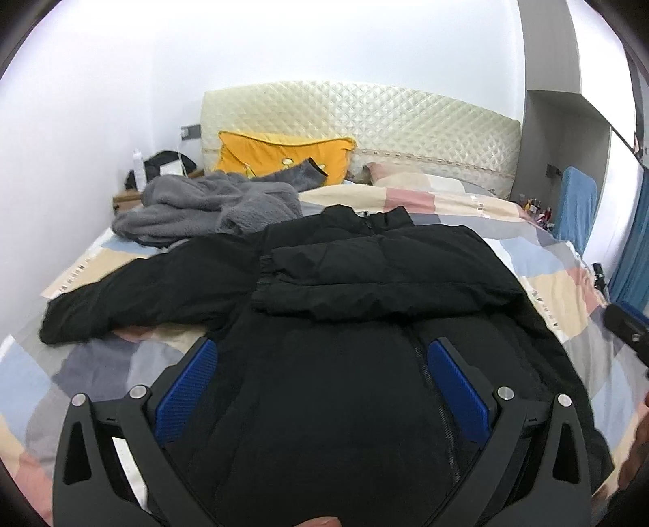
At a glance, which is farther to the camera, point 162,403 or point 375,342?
point 375,342

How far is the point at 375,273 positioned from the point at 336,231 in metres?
0.177

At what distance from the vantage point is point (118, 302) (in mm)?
282

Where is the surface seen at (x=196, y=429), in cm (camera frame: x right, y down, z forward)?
(-11.0, 14.4, 16.4)

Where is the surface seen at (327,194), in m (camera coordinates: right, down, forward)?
(0.019, -0.222, 0.748)

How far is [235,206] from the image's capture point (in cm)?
53.6

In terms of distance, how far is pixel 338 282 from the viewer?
335 mm

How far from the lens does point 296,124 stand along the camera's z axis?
3.398 ft

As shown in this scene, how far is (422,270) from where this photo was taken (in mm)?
330

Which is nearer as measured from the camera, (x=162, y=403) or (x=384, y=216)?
(x=162, y=403)

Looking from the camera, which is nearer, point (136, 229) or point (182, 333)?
point (182, 333)

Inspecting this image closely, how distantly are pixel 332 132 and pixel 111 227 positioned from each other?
38.77 inches

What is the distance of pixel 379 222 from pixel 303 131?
30.61 inches

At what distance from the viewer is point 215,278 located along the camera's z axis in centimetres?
36.1

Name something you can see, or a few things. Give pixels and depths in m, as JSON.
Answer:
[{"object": "patchwork quilt", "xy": [527, 260], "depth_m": 0.533}, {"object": "black jacket", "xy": [325, 324], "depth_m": 0.307}, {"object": "headboard", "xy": [365, 122], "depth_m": 1.014}]

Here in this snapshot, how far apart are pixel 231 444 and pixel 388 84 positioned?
1.371 m

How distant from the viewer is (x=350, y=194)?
0.751 m

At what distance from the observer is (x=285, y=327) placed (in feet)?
1.002
